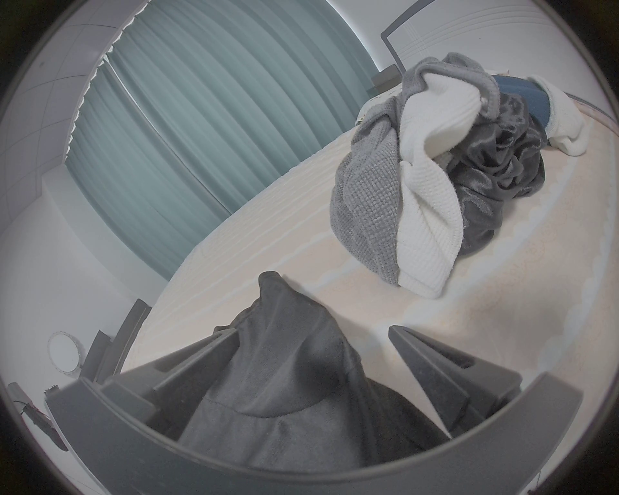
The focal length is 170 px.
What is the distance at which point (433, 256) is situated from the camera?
89 millimetres

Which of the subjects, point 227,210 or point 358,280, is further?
point 227,210

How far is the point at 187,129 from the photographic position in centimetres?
103.5

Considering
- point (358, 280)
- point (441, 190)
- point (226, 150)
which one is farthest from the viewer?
point (226, 150)

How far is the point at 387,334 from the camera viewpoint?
0.099m

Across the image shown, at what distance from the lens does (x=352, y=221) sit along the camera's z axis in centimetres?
13.1

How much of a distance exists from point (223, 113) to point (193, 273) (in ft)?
4.098

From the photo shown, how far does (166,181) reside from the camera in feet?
4.129

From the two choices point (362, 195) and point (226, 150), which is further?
point (226, 150)

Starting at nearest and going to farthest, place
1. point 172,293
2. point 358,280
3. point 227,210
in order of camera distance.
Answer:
point 358,280 → point 172,293 → point 227,210

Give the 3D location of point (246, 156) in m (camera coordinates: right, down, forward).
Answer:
(-0.505, -0.735, 1.197)

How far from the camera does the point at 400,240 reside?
0.100 m

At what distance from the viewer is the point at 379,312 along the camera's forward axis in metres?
0.114

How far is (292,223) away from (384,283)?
22.8cm

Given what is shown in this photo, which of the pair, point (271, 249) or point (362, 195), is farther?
point (271, 249)

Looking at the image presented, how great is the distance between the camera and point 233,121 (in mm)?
1045

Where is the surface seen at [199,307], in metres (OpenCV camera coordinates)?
(-0.240, 0.131, 0.314)

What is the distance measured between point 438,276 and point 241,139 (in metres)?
1.487

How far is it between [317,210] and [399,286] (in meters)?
0.206

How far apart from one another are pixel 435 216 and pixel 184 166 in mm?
1796

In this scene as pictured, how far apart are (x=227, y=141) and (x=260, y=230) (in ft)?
3.949

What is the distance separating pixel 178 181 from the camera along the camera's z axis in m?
1.277

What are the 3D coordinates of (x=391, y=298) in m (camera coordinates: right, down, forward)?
(0.062, 0.038, 0.116)
